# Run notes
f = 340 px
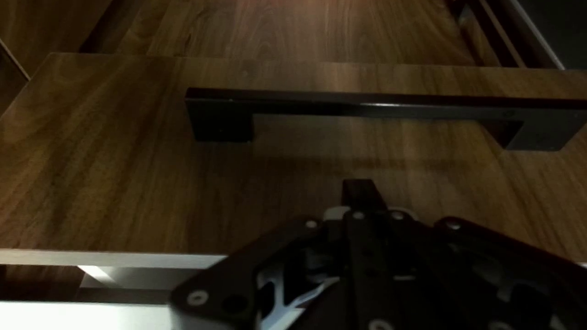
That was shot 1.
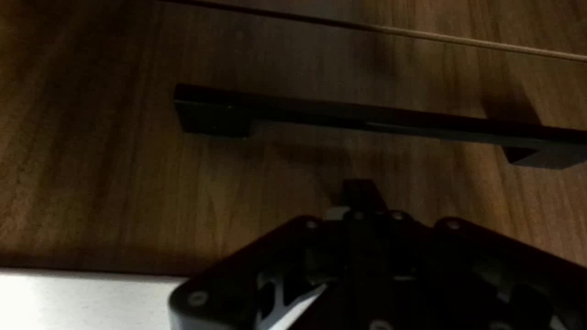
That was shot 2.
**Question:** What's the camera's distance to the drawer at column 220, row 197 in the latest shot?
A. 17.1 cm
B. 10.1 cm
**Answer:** A. 17.1 cm

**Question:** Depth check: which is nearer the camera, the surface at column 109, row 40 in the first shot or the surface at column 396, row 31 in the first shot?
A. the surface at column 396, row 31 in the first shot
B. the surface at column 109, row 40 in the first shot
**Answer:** B. the surface at column 109, row 40 in the first shot

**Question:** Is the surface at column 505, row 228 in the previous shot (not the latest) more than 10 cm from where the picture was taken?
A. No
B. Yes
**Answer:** B. Yes

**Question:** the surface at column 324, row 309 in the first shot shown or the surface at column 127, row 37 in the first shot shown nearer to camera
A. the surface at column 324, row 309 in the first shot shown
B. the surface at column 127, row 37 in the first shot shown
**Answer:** A. the surface at column 324, row 309 in the first shot shown

